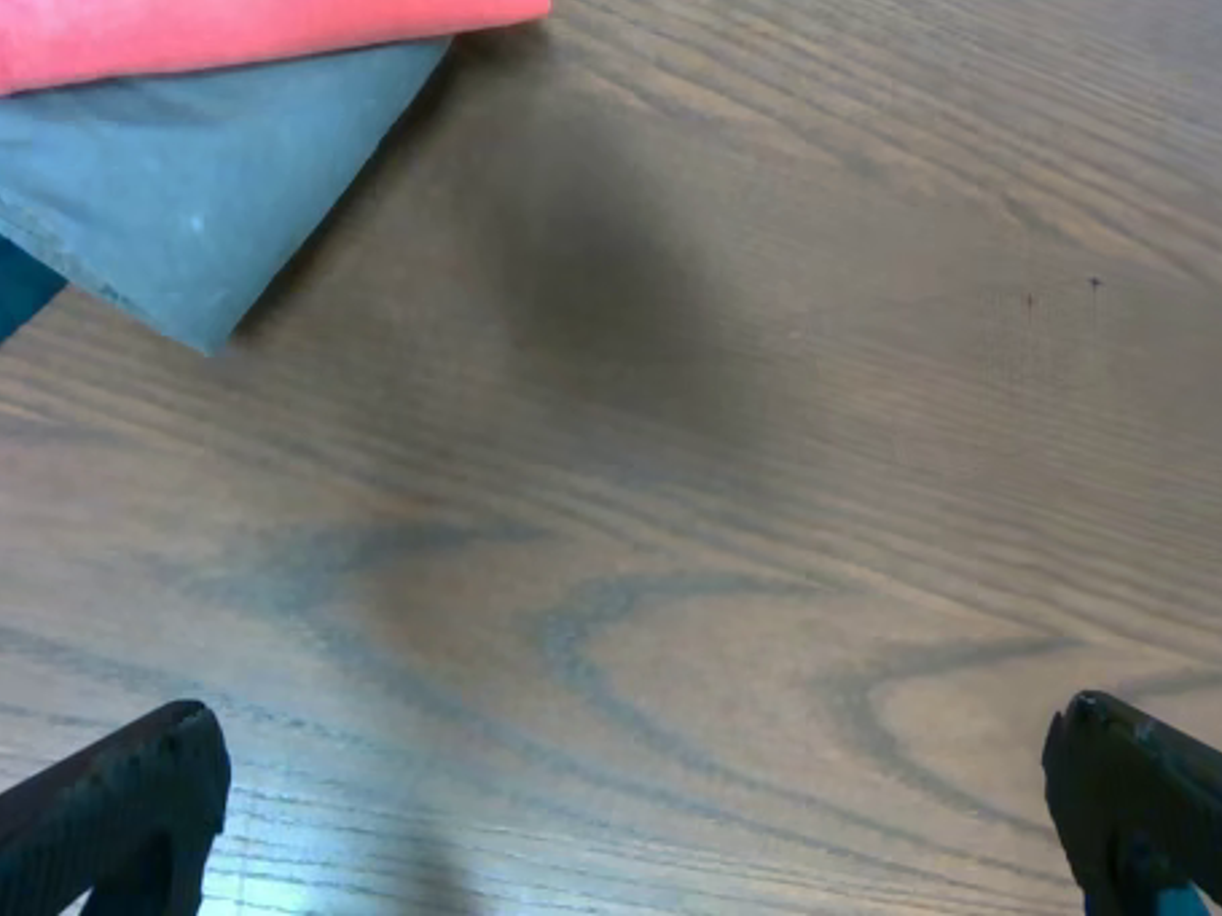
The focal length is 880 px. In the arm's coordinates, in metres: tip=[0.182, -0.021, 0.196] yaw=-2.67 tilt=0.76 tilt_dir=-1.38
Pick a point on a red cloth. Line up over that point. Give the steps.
Red cloth: at (81, 14)
Spot straight below the gripper: (477, 696)
Error right in the image: about -0.112 m
Error up in the image: about 0.161 m
Image right, in the arm's axes = (cos(yaw), sin(yaw)) = (cos(-2.67), sin(-2.67)) = (-0.891, -0.454)
Image up, in the arm's axes = (-sin(yaw), cos(yaw)) = (0.454, -0.891)
Move = error right * image right + error up * image up = -0.112 * (-0.891, -0.454) + 0.161 * (0.454, -0.891) = (0.173, -0.093) m
Target = tip + move = (0.182, -0.021) + (0.173, -0.093) = (0.355, -0.114) m
Length of the move = sqrt(0.173^2 + (-0.093)^2) = 0.196 m
Lined up before the move (within 0.02 m)? 0.196 >= 0.02, so no
